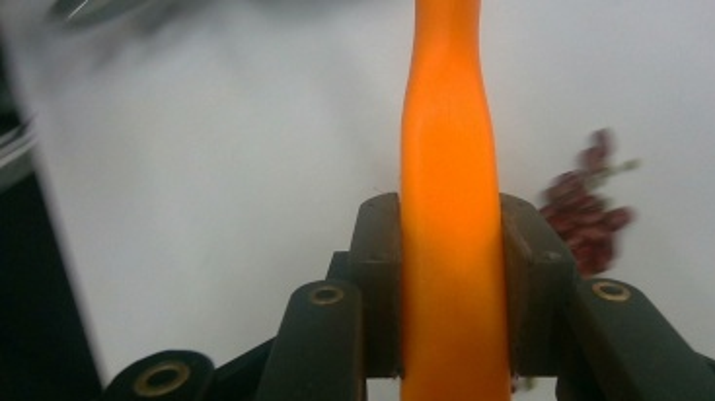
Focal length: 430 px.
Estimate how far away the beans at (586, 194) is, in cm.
18.9
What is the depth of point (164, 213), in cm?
22.8
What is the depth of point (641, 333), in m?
0.06
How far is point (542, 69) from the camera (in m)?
0.22
